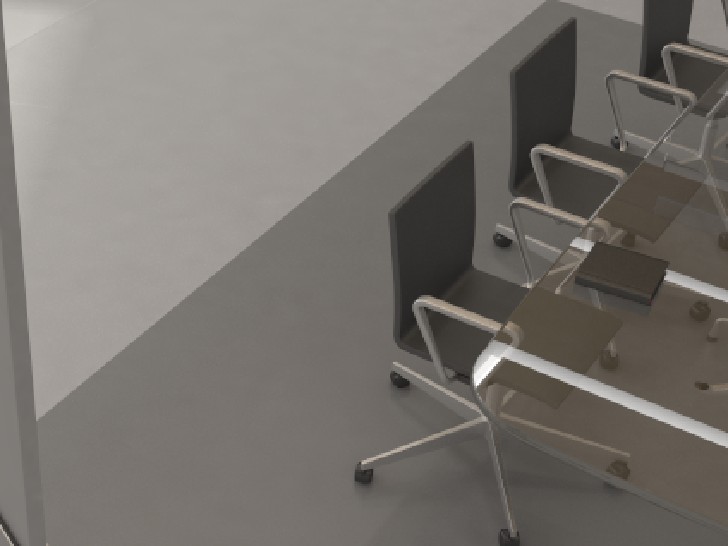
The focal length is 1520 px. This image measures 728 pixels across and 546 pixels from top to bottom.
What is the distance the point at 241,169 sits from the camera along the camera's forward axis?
533 cm

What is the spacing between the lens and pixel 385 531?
154 inches

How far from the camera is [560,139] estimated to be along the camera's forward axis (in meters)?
4.74

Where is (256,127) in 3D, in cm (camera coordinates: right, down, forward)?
(-39, -53, 557)

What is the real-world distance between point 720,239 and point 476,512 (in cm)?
93

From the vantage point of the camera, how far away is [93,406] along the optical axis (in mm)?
4240

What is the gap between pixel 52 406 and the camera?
13.9 feet

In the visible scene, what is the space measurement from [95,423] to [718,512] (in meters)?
1.85

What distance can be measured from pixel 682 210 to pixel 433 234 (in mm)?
632

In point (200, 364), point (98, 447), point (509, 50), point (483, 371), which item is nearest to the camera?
point (483, 371)

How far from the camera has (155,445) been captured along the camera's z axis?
412 centimetres

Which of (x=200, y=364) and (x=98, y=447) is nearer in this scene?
(x=98, y=447)

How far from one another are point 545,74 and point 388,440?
3.84ft

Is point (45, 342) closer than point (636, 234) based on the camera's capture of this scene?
No

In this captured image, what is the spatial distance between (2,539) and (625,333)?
5.35 feet

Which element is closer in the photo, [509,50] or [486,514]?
[486,514]

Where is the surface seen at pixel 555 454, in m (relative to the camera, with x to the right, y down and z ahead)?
(0.39, 0.37, 3.15)

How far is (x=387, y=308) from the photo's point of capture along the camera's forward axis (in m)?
4.72

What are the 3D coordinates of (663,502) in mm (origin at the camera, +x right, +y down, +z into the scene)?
(595, 458, 3055)

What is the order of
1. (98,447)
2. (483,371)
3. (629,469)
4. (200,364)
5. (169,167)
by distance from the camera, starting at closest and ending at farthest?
(629,469), (483,371), (98,447), (200,364), (169,167)

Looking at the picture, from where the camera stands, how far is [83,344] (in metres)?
4.47

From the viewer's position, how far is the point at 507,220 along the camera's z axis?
203 inches

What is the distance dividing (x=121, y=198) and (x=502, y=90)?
1.62 meters
